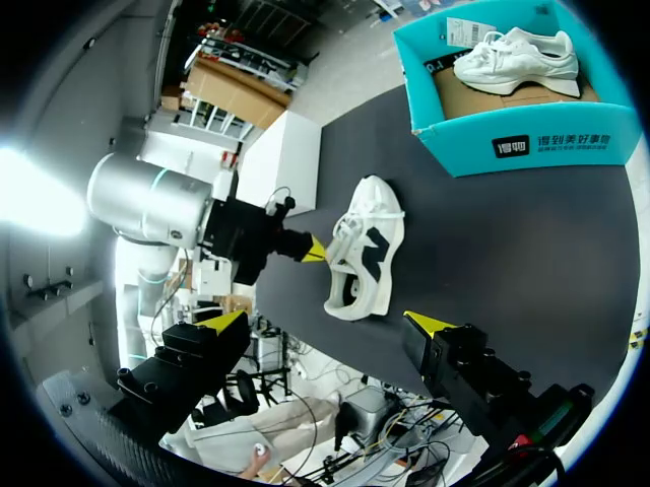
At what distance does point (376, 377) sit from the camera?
38.8 centimetres

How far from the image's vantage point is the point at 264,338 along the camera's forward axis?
183.5 cm

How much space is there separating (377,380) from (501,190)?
120.5 cm

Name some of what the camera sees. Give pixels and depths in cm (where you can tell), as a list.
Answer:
- shoe [364, 259]: 36.8 cm
- box [528, 147]

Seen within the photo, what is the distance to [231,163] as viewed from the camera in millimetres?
4568

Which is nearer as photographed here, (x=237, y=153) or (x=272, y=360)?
(x=272, y=360)

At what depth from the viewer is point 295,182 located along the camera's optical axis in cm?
58.7

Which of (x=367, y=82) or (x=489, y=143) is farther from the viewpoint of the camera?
(x=367, y=82)

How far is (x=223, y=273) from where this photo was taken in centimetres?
362.8

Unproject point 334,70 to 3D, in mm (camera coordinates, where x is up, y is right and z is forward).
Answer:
(2127, 115, 2106)

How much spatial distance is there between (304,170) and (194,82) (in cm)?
338.8

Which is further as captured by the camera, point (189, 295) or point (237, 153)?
point (237, 153)

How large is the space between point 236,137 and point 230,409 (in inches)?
207.07

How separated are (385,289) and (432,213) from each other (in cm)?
16.8

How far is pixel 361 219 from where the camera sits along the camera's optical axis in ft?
1.279

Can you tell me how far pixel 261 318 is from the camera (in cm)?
222.0

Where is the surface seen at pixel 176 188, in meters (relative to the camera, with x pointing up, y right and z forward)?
(0.061, -0.179, 0.208)

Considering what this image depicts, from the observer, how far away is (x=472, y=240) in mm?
292
